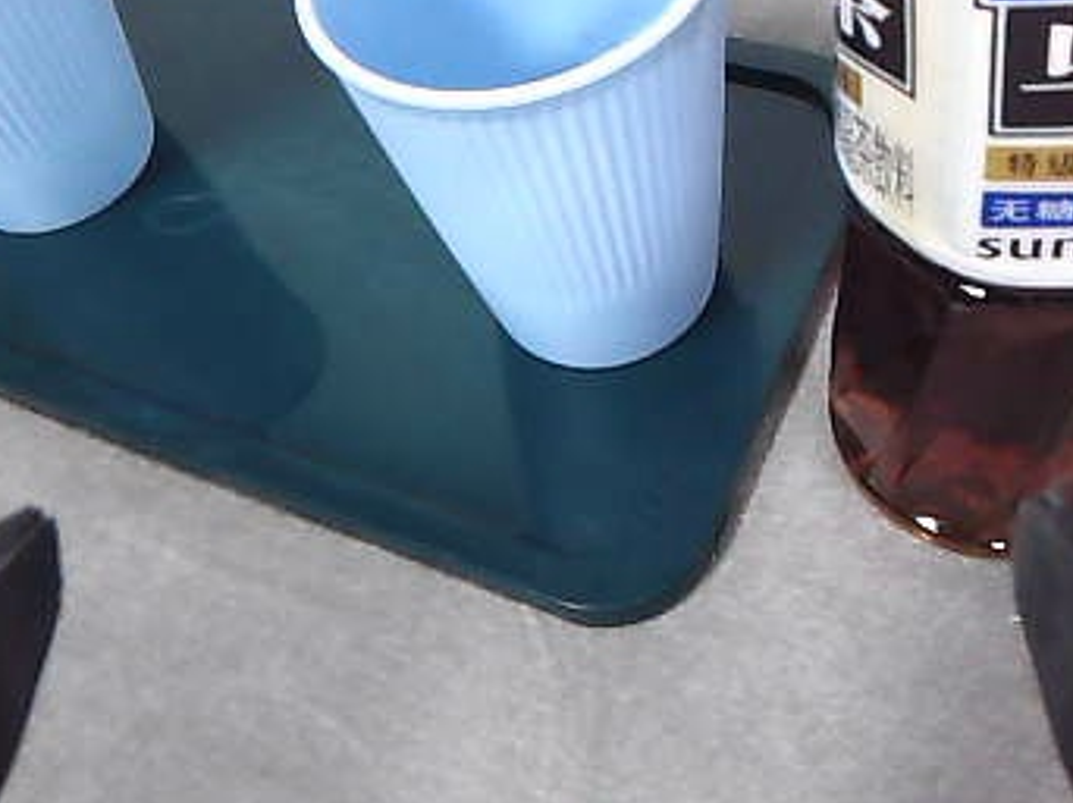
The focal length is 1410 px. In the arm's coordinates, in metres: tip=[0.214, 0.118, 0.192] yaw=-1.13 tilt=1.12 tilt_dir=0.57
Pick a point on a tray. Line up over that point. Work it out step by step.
Tray: at (258, 371)
Where the gripper would land: below the picture
Error right in the picture ≈ -0.107 m
Error up in the picture ≈ 0.142 m
Picture right, in the arm's axes = (cos(yaw), sin(yaw)) = (cos(-1.13), sin(-1.13)) = (0.427, -0.904)
Picture up, in the arm's axes = (-sin(yaw), cos(yaw)) = (0.904, 0.427)
Move = error right * picture right + error up * picture up = -0.107 * (0.427, -0.904) + 0.142 * (0.904, 0.427) = (0.083, 0.157) m
Target = tip + move = (0.214, 0.118) + (0.083, 0.157) = (0.297, 0.275) m
Distance to move = sqrt(0.083^2 + 0.157^2) = 0.178 m
Lined up before the move (within 0.02 m)? 0.178 >= 0.02, so no
